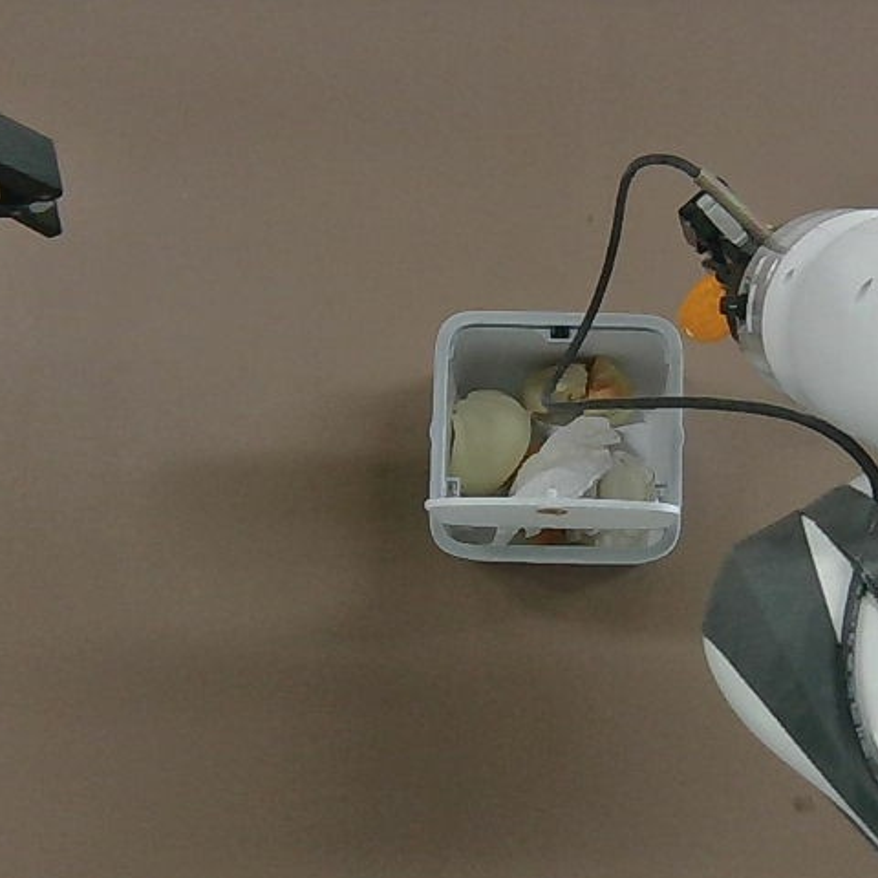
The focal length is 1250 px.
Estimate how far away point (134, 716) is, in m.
0.85
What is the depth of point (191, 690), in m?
0.85
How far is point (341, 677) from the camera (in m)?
0.86
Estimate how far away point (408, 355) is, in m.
0.89
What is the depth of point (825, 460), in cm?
88.4
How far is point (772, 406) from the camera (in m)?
0.51
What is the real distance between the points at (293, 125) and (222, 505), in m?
0.28
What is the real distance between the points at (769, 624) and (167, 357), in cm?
58.1
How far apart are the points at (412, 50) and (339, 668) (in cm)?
45.2
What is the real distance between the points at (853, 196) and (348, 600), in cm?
46.0
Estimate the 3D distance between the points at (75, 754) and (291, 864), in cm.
16.4
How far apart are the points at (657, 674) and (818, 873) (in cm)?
17.2
